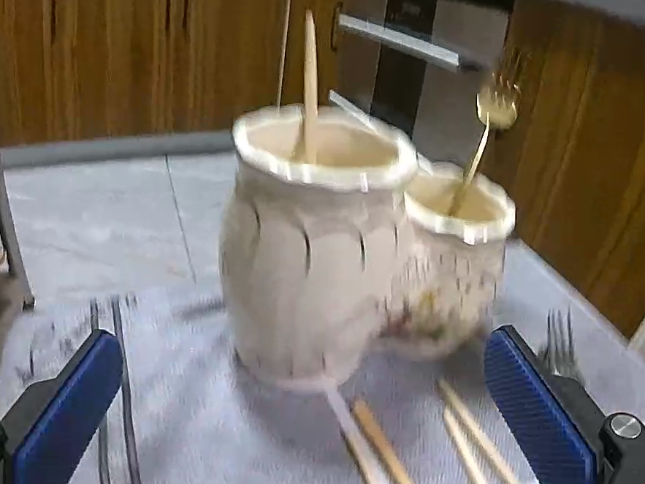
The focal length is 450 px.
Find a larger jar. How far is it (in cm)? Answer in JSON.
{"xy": [314, 240], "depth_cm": 18.5}
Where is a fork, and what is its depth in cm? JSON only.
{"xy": [558, 352], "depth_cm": 27.7}
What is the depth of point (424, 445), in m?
0.21
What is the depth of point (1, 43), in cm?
122.0
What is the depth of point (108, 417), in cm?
20.2
